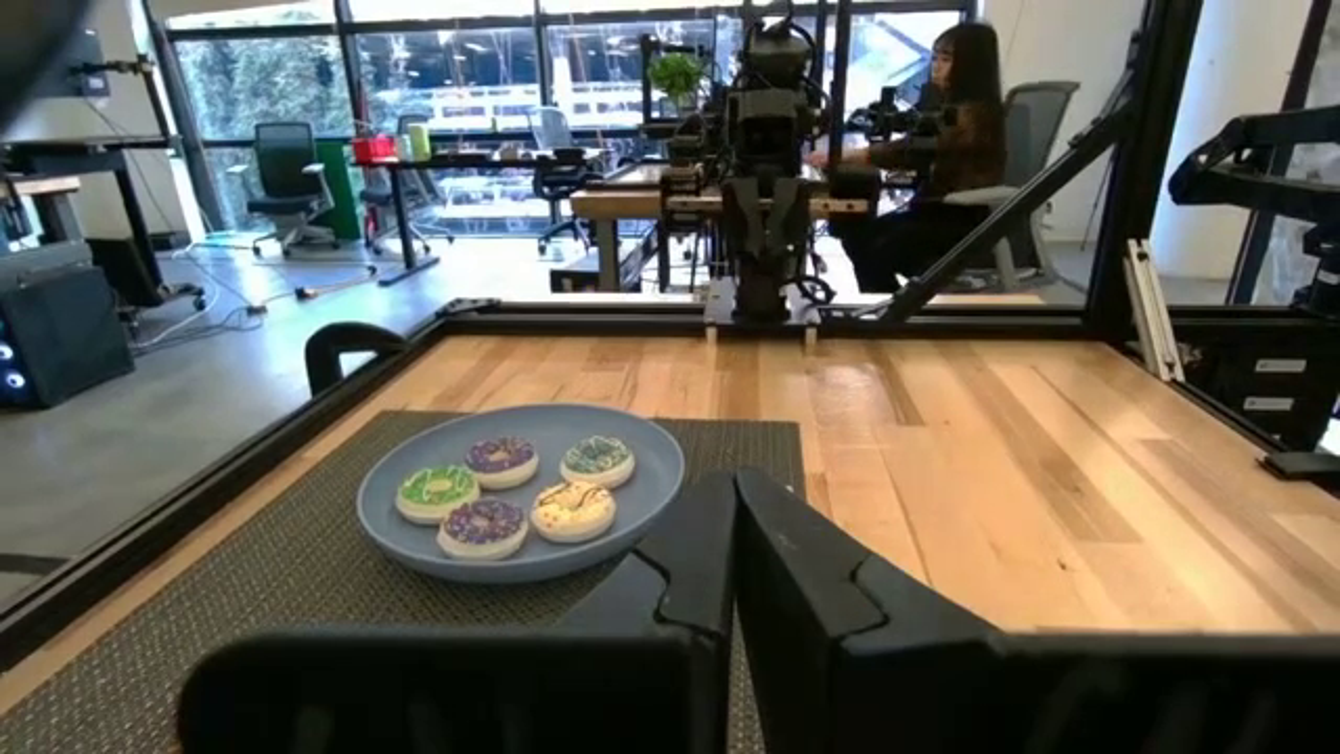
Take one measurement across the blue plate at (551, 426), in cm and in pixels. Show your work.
Real span ≈ 19.1 cm
Opposite edges: (362, 521), (684, 467)
Apparent span = √((684 − 362)² + (521 − 467)²) = 326 px
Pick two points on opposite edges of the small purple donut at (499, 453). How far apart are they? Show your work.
Real span ≈ 4.6 cm
Opposite edges: (467, 455), (534, 455)
Apparent span = 534 − 467 = 67 px
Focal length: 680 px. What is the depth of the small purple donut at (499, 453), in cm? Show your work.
Distance = focal length × real span ÷ apparent span = 680 × 4.6 ÷ 67 = 46.7 cm
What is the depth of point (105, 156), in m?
3.23
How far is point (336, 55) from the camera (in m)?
3.99
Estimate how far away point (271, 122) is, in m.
4.10
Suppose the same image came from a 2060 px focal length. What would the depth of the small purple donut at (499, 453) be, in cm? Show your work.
Distance = focal length × real span ÷ apparent span = 2060 × 4.6 ÷ 67 = 141.4 cm
